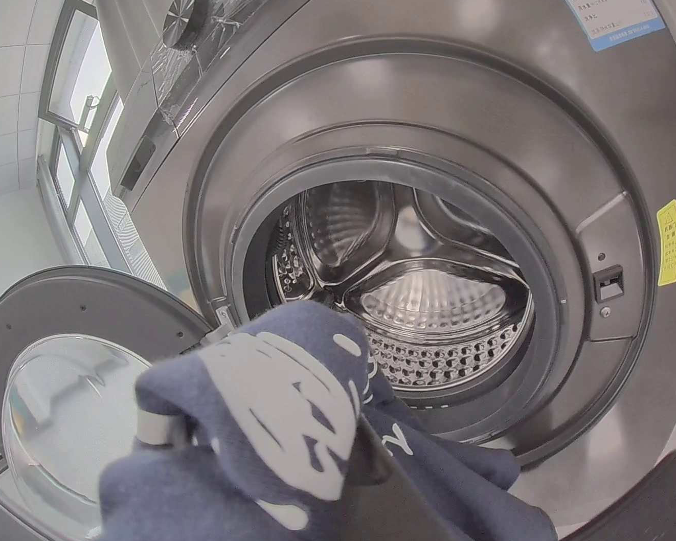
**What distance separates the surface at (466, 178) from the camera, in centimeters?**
Around 14.9 centimeters

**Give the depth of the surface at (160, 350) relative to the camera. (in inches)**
Around 10.9 inches

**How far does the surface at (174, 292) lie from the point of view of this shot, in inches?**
Around 14.1 inches

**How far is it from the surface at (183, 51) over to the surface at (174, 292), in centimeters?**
Around 32.4 centimeters

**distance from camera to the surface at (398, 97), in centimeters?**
Around 14.4 centimeters

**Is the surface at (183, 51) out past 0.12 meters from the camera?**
Yes

